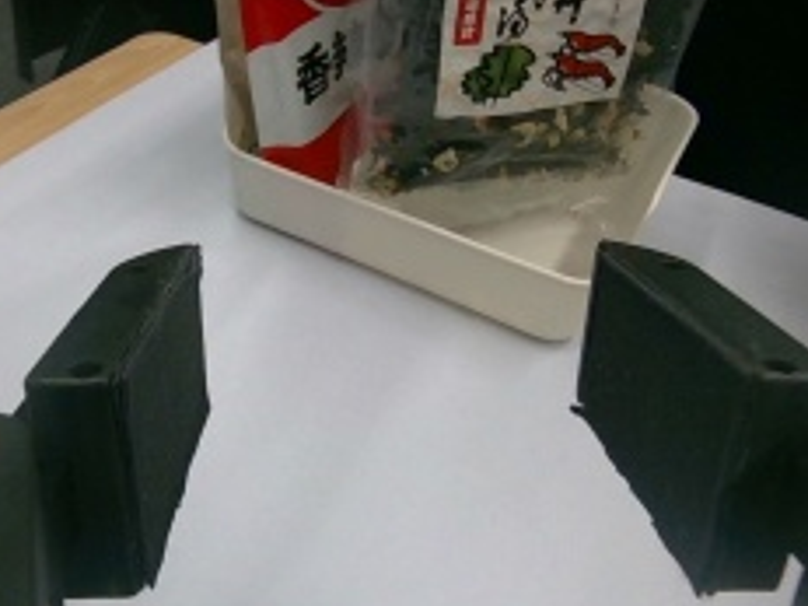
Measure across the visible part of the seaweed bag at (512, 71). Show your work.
True size ~ 15.9 cm
Edge pixels: (362, 71), (673, 71)
Size in the image = 673 - 362 = 311 px
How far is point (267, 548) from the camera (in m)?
0.30
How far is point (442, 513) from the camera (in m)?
0.32
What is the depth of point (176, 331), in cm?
9.5
